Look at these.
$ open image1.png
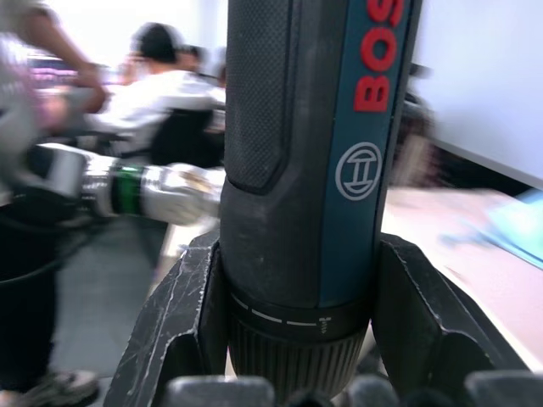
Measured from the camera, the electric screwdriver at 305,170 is 61 mm away.
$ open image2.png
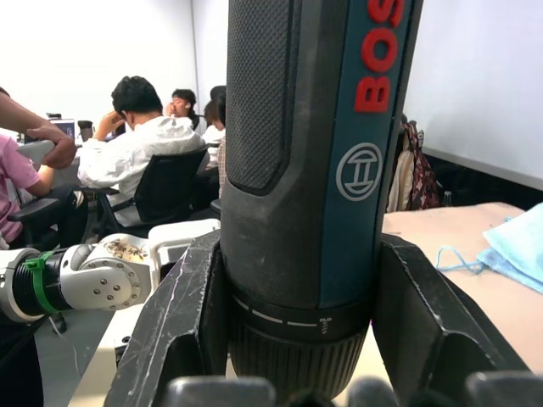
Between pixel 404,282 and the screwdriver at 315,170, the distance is 30 mm.
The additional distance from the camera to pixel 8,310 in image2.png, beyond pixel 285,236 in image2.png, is 217 mm.
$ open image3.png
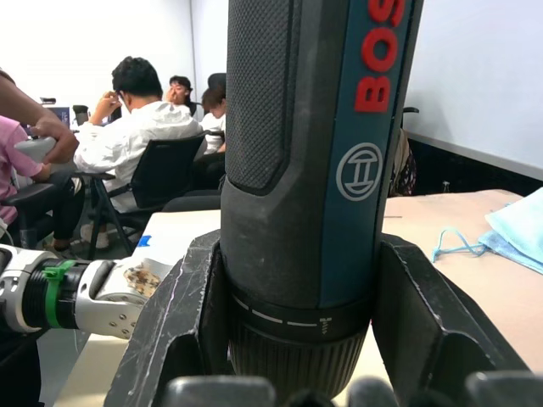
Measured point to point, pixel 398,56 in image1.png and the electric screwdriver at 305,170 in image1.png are 27 mm apart.
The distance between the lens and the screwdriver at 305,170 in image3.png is 61 mm.
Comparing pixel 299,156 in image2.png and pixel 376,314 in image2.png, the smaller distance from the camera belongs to pixel 299,156 in image2.png.
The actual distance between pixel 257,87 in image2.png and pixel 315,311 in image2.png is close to 47 mm.
